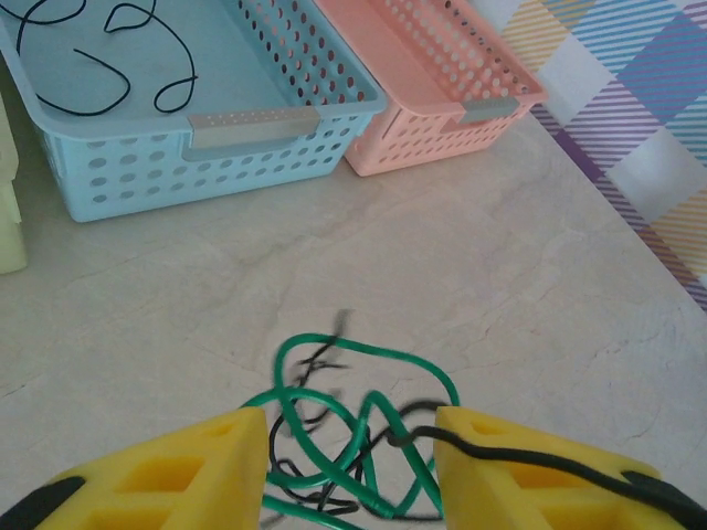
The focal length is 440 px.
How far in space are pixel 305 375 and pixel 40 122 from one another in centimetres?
18.4

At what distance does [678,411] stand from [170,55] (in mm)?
530

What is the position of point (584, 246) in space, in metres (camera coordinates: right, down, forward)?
(0.251, -0.021, 0.455)

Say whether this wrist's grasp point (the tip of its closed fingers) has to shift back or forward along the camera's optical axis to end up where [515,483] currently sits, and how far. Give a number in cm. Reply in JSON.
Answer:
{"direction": "back", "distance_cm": 3.1}

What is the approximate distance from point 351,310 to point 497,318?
5.08 inches

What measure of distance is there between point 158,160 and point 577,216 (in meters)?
0.434

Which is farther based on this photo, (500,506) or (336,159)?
(336,159)

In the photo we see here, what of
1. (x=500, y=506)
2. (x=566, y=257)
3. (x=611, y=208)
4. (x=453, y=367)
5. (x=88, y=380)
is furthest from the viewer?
(x=611, y=208)

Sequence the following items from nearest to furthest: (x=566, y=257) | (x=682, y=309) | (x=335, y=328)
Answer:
1. (x=335, y=328)
2. (x=566, y=257)
3. (x=682, y=309)

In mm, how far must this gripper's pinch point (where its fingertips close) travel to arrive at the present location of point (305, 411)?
168

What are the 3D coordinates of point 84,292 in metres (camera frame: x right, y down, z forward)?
(-0.145, 0.014, 0.238)

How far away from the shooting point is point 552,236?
0.440 m

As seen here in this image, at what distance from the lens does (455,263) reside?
1.195ft

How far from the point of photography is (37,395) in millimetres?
205

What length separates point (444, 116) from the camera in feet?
1.118

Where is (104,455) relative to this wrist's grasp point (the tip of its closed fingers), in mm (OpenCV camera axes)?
(-116, 54, 110)

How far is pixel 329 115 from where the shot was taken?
0.870 ft

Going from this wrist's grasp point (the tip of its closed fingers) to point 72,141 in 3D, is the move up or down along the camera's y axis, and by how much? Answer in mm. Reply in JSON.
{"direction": "up", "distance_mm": 92}

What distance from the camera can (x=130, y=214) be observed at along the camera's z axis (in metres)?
0.272

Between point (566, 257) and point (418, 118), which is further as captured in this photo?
point (566, 257)

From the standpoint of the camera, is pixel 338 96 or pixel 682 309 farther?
pixel 682 309

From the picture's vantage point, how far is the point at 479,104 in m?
0.344

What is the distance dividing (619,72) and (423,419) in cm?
53.1

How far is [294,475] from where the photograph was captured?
0.231 meters

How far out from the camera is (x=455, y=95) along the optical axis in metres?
0.491

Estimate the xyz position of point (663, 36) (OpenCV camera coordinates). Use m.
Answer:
(0.371, -0.270, 0.505)

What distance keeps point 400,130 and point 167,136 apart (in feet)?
0.566
